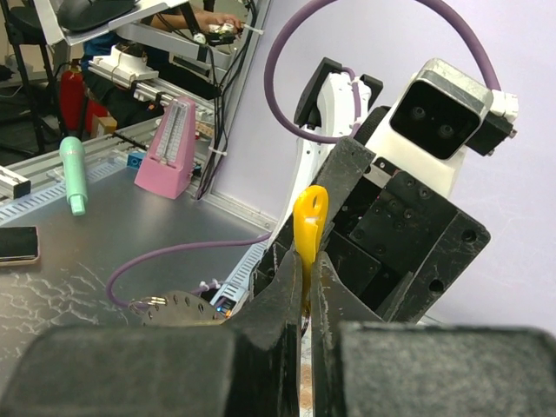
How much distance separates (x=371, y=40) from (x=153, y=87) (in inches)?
34.41

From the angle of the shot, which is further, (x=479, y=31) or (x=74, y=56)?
(x=74, y=56)

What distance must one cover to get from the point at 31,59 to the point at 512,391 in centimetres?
281.4

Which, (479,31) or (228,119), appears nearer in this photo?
(479,31)

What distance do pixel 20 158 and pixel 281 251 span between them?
7.681ft

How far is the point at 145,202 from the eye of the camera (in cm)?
78.2

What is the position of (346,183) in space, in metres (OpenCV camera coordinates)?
(0.036, -0.013, 0.195)

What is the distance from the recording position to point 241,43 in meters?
0.733

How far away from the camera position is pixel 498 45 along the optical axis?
62.1cm

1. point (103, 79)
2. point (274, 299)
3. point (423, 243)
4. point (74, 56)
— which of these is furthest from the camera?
point (74, 56)

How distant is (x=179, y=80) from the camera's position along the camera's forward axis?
1.451 m

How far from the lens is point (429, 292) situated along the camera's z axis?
0.596 feet

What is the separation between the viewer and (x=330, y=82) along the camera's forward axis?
480 mm

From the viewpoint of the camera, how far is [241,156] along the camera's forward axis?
0.851 meters

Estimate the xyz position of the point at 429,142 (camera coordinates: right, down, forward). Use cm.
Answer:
(8.6, -3.7, 20.6)

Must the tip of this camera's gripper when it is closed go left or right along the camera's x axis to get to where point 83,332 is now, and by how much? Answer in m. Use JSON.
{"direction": "left", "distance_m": 0.030}

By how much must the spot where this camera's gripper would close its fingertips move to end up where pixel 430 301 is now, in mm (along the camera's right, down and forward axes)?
(64, 26, 32)

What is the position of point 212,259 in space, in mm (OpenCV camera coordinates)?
(-119, 94, 707)

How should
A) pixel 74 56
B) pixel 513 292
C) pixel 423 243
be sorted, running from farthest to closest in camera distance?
pixel 74 56, pixel 513 292, pixel 423 243

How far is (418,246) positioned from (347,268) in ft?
0.138

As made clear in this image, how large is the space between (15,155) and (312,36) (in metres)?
2.016

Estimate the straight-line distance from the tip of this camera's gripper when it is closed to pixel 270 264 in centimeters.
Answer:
7.2

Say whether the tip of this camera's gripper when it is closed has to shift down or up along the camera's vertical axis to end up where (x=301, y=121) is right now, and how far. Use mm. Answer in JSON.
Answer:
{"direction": "up", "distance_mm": 148}

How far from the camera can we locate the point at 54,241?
0.614 meters

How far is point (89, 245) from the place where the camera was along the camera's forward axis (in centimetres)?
63.2

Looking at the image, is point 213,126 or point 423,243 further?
point 213,126

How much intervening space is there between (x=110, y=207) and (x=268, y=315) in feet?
2.365
